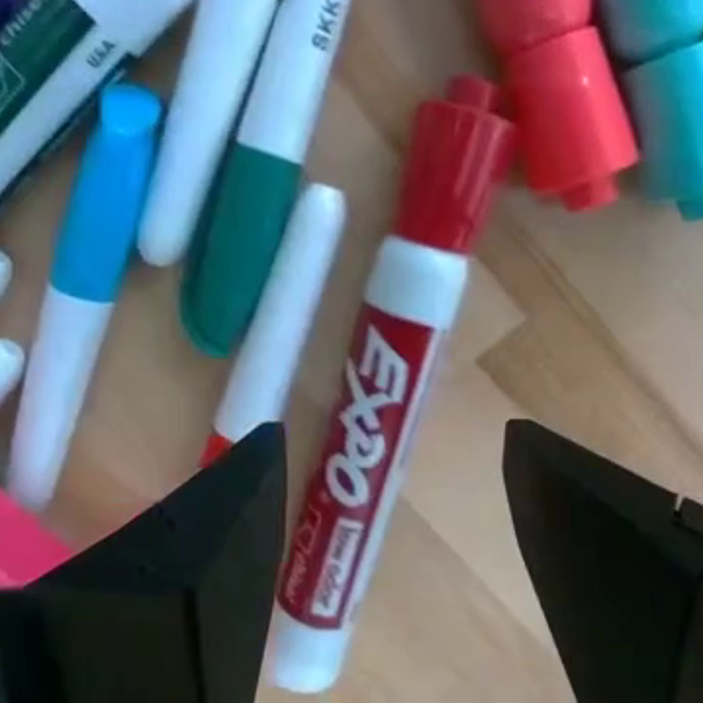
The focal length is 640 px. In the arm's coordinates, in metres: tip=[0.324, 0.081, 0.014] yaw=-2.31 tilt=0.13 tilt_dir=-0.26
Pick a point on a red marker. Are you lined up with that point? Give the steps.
Red marker: pixel (378, 398)
Spot straight below the gripper: (410, 439)
Gap right in the picture ~ -0.005 m
Gap up in the picture ~ 0.007 m
Picture right, in the arm's axes = (cos(yaw), sin(yaw)) = (cos(-2.31), sin(-2.31)) = (-0.674, -0.739)
Picture up, in the arm's axes = (-sin(yaw), cos(yaw)) = (0.739, -0.674)
Move = gap right * picture right + gap up * picture up = -0.005 * (-0.674, -0.739) + 0.007 * (0.739, -0.674) = (0.009, -0.001) m
Goal = tip + move = (0.324, 0.081) + (0.009, -0.001) = (0.333, 0.080) m
Distance to move = sqrt(0.009**2 + (-0.001)**2) = 0.009 m
Lined up (within 0.02 m)? 0.009 < 0.02, so yes
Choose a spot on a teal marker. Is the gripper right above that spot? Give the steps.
Teal marker: pixel (249, 214)
Spot straight below the gripper: (410, 439)
Gap right in the picture ~ -0.029 m
Gap up in the picture ~ 0.039 m
Picture right, in the arm's axes = (cos(yaw), sin(yaw)) = (cos(-2.31), sin(-2.31)) = (-0.674, -0.739)
Picture up, in the arm's axes = (-sin(yaw), cos(yaw)) = (0.739, -0.674)
Move = gap right * picture right + gap up * picture up = -0.029 * (-0.674, -0.739) + 0.039 * (0.739, -0.674) = (0.048, -0.005) m
Goal = tip + move = (0.324, 0.081) + (0.048, -0.005) = (0.372, 0.076) m
Distance to move = sqrt(0.048**2 + (-0.005)**2) = 0.048 m
Lined up (within 0.02 m)? 0.048 >= 0.02, so no
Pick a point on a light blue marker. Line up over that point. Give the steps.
Light blue marker: pixel (83, 292)
Spot straight below the gripper: (410, 439)
Gap right in the picture ~ -0.060 m
Gap up in the picture ~ 0.025 m
Picture right, in the arm's axes = (cos(yaw), sin(yaw)) = (cos(-2.31), sin(-2.31)) = (-0.674, -0.739)
Picture up, in the arm's axes = (-sin(yaw), cos(yaw)) = (0.739, -0.674)
Move = gap right * picture right + gap up * picture up = -0.060 * (-0.674, -0.739) + 0.025 * (0.739, -0.674) = (0.059, 0.027) m
Goal = tip + move = (0.324, 0.081) + (0.059, 0.027) = (0.383, 0.108) m
Distance to move = sqrt(0.059**2 + 0.027**2) = 0.065 m
Lined up to begin with (within 0.02 m)? 0.065 >= 0.02, so no
